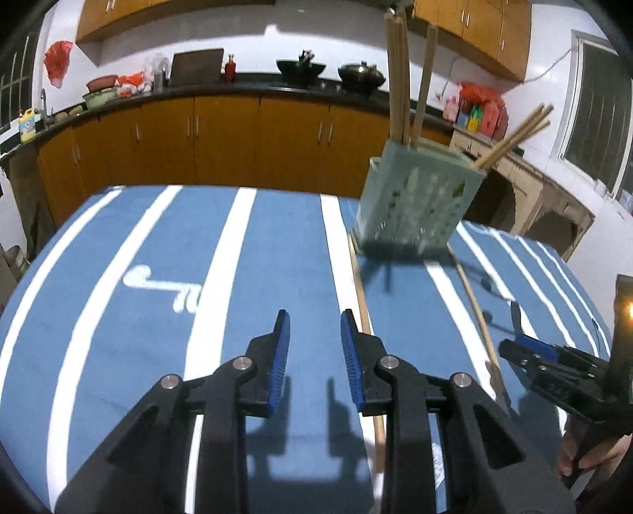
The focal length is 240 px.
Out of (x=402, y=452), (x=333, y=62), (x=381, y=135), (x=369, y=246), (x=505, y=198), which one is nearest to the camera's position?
(x=402, y=452)

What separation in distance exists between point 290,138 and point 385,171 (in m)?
1.202

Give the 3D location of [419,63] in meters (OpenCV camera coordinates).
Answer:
(0.831, -1.566, 1.344)

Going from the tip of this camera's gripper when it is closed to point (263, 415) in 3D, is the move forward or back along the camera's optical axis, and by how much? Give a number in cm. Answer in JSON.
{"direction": "back", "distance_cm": 6.7}

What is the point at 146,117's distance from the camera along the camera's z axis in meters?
1.013

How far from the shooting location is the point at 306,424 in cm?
14.3

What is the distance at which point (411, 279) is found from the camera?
28.0 cm

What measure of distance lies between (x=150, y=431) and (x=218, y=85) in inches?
63.21

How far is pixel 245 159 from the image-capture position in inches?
51.80

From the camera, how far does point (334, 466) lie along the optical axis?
0.393ft

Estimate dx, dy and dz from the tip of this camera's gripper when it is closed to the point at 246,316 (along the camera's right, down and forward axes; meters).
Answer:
(-0.061, 0.017, 0.076)

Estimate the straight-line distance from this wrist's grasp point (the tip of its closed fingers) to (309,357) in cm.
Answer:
7.2

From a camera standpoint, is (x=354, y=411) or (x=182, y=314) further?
(x=182, y=314)

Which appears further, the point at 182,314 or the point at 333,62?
the point at 333,62

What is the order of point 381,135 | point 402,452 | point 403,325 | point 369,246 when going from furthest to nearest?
point 381,135
point 369,246
point 403,325
point 402,452

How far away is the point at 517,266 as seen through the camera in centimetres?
36.4

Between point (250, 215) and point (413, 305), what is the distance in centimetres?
23.9

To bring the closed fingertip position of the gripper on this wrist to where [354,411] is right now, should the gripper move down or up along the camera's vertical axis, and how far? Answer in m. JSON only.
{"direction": "down", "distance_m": 0.080}

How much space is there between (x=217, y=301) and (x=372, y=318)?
14.9cm

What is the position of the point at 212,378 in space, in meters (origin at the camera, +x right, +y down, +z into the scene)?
(-0.034, 0.040, 0.067)

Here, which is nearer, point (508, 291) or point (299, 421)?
point (299, 421)

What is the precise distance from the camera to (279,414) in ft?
0.478

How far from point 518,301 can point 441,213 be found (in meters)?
0.209

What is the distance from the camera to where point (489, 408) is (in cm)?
4.9

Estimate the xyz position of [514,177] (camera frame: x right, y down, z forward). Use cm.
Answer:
(88.0, -35.7, 76.4)

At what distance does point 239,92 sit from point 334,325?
1.331m

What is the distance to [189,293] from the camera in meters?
0.210
